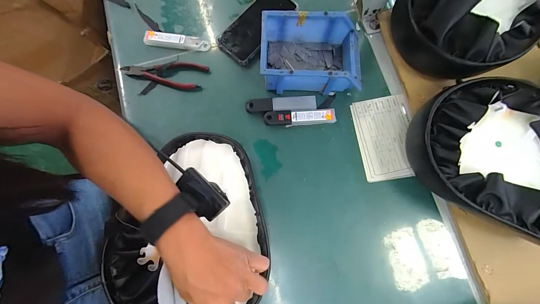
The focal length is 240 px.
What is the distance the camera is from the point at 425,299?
0.382 m

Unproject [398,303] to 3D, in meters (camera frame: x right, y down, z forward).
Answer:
(0.206, 0.241, 0.379)

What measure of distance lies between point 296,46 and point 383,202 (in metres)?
0.335

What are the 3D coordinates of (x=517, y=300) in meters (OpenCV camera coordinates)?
(0.388, 0.233, 0.372)

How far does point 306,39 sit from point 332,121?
0.560ft

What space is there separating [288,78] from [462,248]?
1.330 feet

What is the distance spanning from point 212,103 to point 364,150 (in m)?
0.295

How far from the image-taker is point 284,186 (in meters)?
0.421

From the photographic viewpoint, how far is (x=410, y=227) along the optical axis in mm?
402

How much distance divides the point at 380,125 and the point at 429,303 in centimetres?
30.2

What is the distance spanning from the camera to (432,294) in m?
0.382

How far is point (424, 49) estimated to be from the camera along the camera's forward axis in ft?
1.351

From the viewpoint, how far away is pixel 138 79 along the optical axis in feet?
1.505

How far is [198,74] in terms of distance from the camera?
461 millimetres

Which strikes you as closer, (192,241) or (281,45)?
(192,241)

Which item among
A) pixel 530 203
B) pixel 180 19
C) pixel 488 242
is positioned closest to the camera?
pixel 530 203

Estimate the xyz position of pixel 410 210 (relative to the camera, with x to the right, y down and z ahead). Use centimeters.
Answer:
(24.2, 10.1, 40.8)

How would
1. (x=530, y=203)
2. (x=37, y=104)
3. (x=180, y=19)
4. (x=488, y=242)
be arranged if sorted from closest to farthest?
(x=37, y=104) → (x=530, y=203) → (x=488, y=242) → (x=180, y=19)

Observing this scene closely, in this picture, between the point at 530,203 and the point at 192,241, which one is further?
the point at 530,203

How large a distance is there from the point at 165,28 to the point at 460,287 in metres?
0.713

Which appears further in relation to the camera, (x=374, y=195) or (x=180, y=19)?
(x=180, y=19)

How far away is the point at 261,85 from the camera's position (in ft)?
1.481

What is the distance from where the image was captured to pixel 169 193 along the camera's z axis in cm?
26.6
